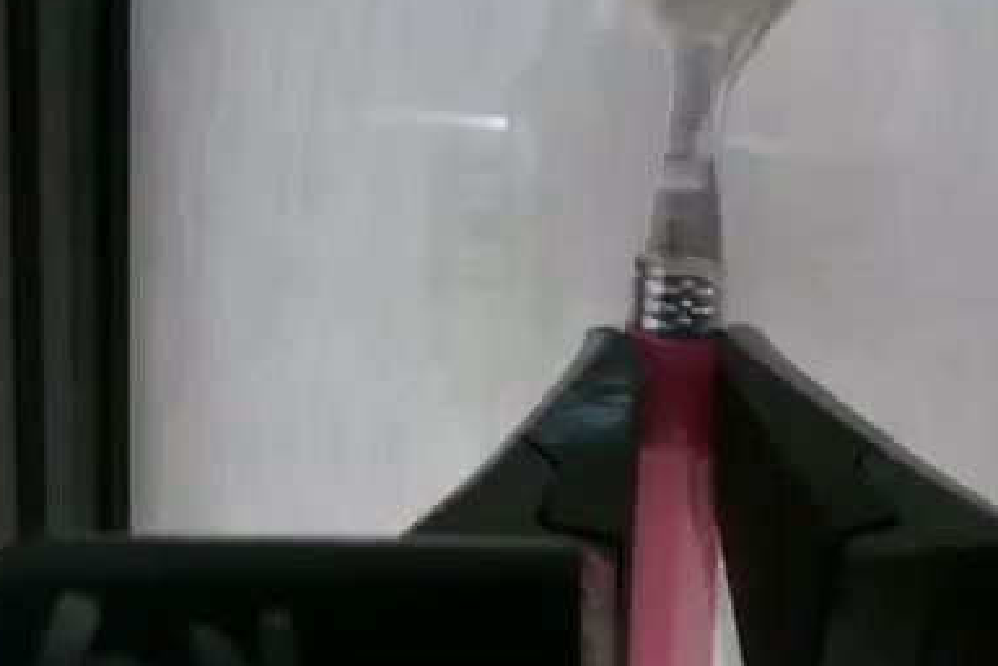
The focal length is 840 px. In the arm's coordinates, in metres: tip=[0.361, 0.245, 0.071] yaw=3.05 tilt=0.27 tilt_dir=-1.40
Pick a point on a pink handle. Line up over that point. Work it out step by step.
Pink handle: at (672, 553)
Spot straight below the gripper: (662, 297)
Error right in the image ≈ 0.001 m
Error up in the image ≈ -0.017 m
Image right, in the arm's axes = (cos(yaw), sin(yaw)) = (cos(3.05), sin(3.05)) = (-0.996, 0.091)
Image up, in the arm's axes = (-sin(yaw), cos(yaw)) = (-0.091, -0.996)
Move = error right × image right + error up × image up = 0.001 × (-0.996, 0.091) + (-0.017) × (-0.091, -0.996) = (0.001, 0.017) m
New position = tip + move = (0.361, 0.245) + (0.001, 0.017) = (0.362, 0.262) m
Distance to move = √(0.001² + 0.017²) = 0.017 m
Lined up already (within 0.02 m)? 0.017 < 0.02, so yes
